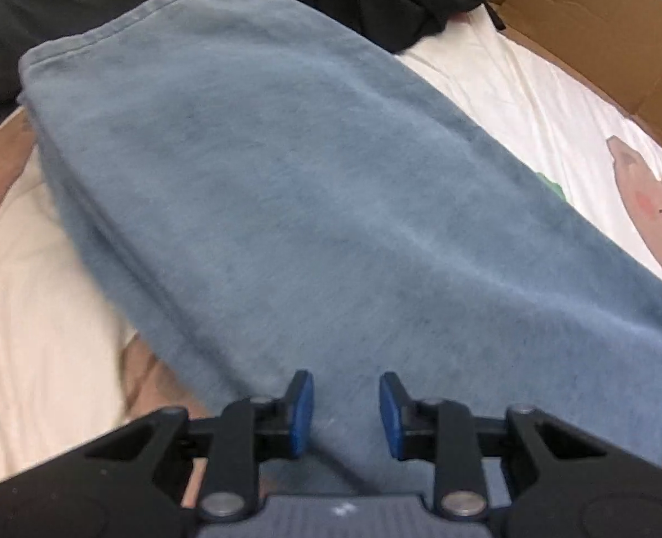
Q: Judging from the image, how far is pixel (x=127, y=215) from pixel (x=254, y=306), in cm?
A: 7.3 cm
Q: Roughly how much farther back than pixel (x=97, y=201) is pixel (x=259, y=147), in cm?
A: 4.7 cm
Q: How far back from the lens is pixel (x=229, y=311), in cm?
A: 16.7 cm
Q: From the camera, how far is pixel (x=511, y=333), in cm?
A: 20.1 cm
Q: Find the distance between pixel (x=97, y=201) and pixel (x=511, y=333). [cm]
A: 21.8 cm
